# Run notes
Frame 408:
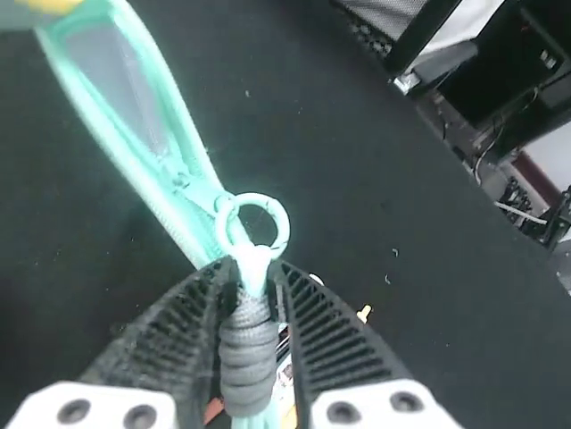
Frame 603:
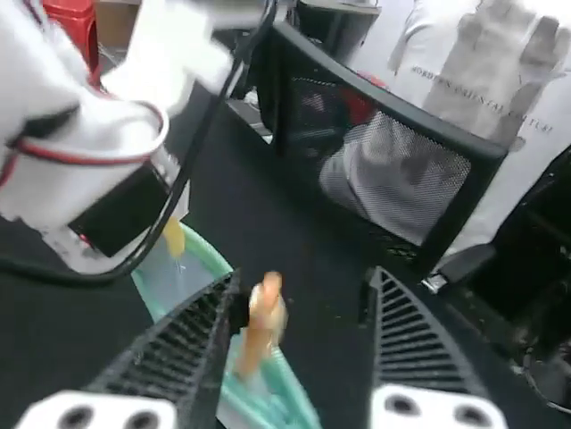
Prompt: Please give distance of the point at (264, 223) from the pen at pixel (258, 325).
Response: 39.1 centimeters

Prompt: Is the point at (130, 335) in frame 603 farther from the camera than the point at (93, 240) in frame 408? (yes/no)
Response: yes

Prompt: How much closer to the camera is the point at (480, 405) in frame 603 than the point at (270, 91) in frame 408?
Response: 34.4 centimeters

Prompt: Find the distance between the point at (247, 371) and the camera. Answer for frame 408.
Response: 12.6 centimeters

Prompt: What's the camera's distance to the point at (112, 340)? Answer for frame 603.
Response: 35.2 centimeters

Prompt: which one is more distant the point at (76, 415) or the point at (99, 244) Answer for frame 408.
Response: the point at (99, 244)

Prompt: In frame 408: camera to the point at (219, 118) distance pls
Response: 38.6 centimeters

